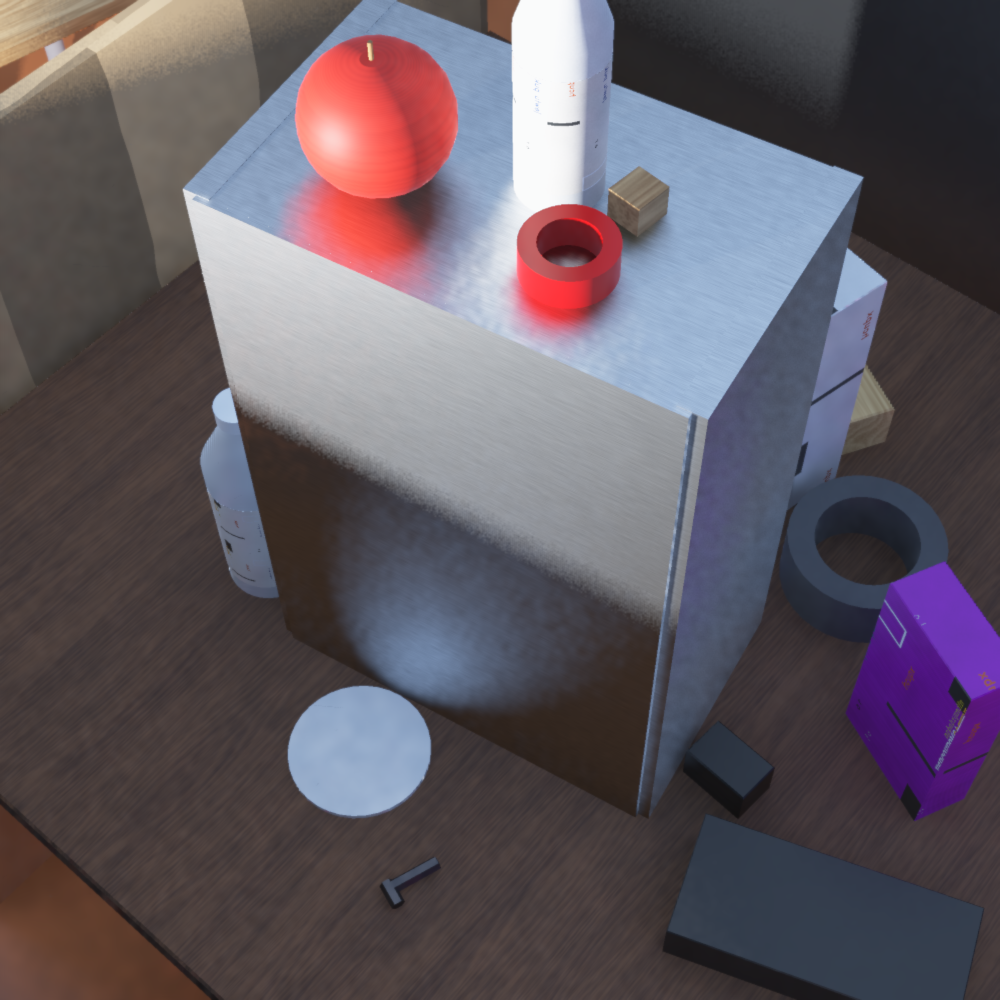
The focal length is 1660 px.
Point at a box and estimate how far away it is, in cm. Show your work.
Pixel: (817, 922)
Endpoints: (683, 883), (967, 979)
Size in the image = √((967 - 683)² + (979 - 883)²) = 300 px
Real size ≈ 18.2 cm
Distance from the camera = focal length × real size / size in the image = 1660 × 18.2 / 300 = 100.7 cm
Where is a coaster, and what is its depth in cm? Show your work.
Pixel: (359, 752)
Endpoints: (288, 752), (430, 752)
Size in the image = 430 - 288 = 142 px
Real size ≈ 9.9 cm
Distance from the camera = focal length × real size / size in the image = 1660 × 9.9 / 142 = 115.7 cm
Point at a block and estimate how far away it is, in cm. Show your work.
Pixel: (638, 201)
Endpoints: (614, 184), (661, 217)
Size in the image = √((661 - 614)² + (217 - 184)²) = 57 px
Real size ≈ 2.9 cm
Distance from the camera = focal length × real size / size in the image = 1660 × 2.9 / 57 = 84.5 cm
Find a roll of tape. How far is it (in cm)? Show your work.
Pixel: (574, 232)
Endpoints: (516, 256), (621, 256)
Size in the image = 621 - 516 = 105 px
Real size ≈ 5.0 cm
Distance from the camera = focal length × real size / size in the image = 1660 × 5.0 / 105 = 79.0 cm
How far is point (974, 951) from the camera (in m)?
1.035
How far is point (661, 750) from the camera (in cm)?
105.1
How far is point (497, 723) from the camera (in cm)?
113.2
